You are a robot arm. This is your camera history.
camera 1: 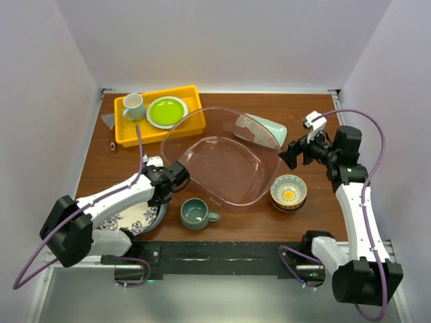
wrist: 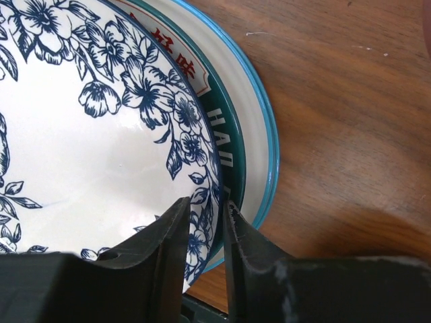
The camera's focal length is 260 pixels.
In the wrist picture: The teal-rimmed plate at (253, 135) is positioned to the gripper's right.
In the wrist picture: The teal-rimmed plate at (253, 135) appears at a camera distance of 0.15 m.
